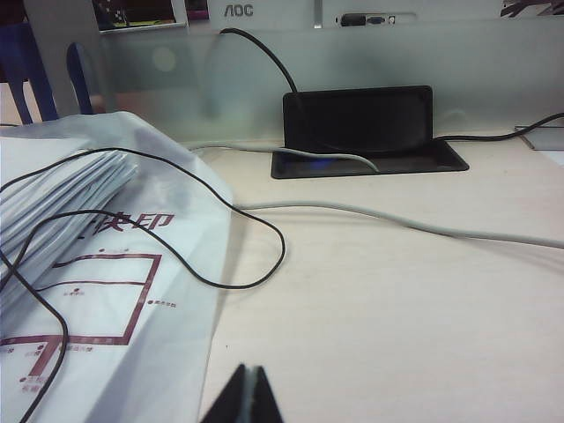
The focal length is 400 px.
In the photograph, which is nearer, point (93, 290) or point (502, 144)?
point (93, 290)

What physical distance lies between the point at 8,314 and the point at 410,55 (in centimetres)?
58.4

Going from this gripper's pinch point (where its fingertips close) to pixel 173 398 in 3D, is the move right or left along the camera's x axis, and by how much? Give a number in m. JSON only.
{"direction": "left", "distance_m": 0.066}

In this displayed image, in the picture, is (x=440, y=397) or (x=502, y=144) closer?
(x=440, y=397)

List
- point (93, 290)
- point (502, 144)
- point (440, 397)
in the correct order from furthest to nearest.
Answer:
1. point (502, 144)
2. point (93, 290)
3. point (440, 397)

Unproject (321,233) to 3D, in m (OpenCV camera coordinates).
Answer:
(0.033, 0.022, 0.420)

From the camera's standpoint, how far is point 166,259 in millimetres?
349

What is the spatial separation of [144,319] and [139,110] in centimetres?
45.0

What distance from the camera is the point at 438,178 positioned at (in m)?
0.517

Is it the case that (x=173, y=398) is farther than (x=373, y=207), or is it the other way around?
(x=373, y=207)

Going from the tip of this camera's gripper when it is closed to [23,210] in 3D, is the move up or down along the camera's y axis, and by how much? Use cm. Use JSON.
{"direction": "up", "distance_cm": 4.0}

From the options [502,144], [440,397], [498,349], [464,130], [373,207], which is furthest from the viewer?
[464,130]

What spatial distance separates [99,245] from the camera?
36.4cm

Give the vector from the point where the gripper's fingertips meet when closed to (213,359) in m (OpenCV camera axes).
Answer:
(-0.045, 0.067, 0.193)

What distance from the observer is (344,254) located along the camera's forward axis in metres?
0.387

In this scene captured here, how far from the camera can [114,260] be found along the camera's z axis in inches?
13.60

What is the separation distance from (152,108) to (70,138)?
21.4 centimetres

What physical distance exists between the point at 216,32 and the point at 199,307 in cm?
43.2

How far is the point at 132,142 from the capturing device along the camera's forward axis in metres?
0.487

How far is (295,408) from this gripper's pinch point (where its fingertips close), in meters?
0.180

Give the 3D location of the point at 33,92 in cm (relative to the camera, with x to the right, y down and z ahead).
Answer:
(-35.7, -16.7, 55.9)

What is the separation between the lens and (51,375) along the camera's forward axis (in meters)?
0.250

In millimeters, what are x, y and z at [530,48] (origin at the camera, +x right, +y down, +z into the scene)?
(358, -243, 594)

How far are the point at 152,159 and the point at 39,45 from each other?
230mm

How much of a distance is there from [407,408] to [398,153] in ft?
1.348

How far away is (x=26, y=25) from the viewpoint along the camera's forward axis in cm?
50.6

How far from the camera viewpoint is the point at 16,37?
50.9 cm
